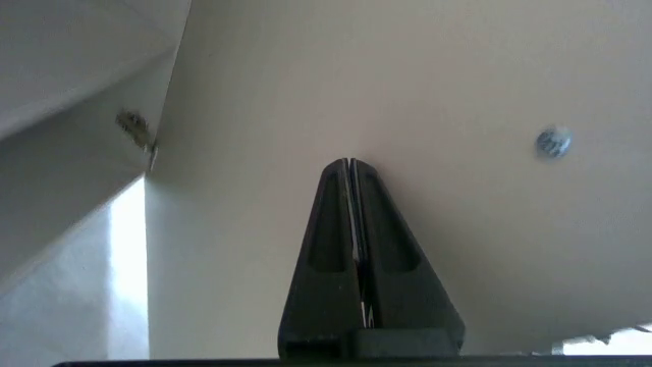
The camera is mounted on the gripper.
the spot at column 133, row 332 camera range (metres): 0.548
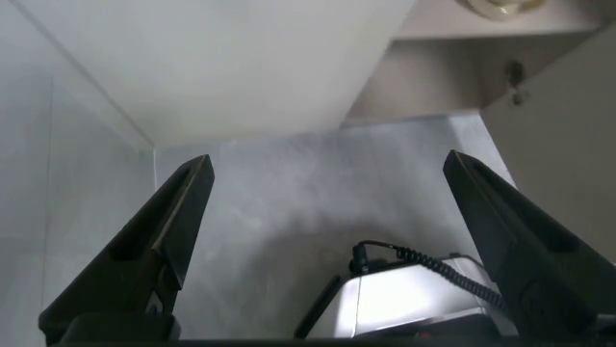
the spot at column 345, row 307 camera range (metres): 0.491
